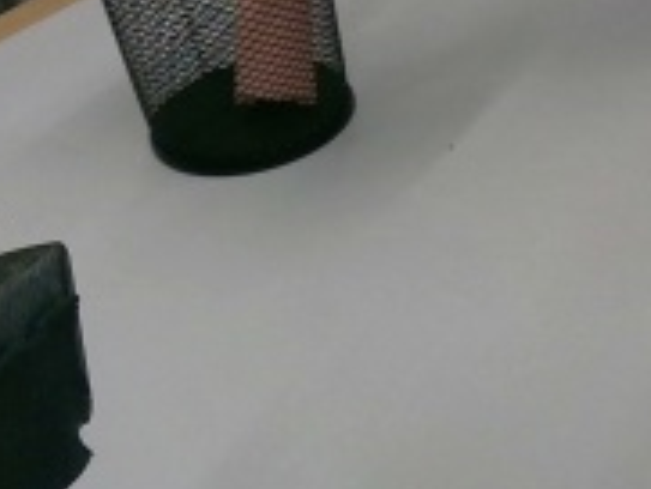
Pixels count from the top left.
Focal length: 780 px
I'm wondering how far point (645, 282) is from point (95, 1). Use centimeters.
38.6 centimeters.
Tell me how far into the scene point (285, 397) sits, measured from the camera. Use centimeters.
20.3 centimeters.
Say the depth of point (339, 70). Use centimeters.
31.5 centimeters.
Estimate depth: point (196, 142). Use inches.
11.8 inches.
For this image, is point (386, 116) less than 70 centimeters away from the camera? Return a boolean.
True
